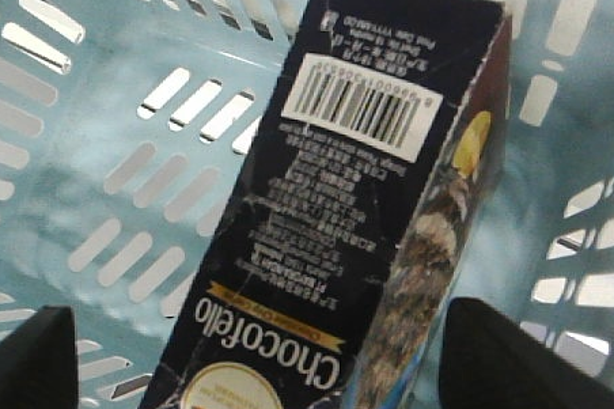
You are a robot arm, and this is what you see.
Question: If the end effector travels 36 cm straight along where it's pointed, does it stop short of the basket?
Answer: No

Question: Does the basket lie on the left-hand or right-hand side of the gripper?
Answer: left

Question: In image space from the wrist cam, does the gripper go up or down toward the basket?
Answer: up

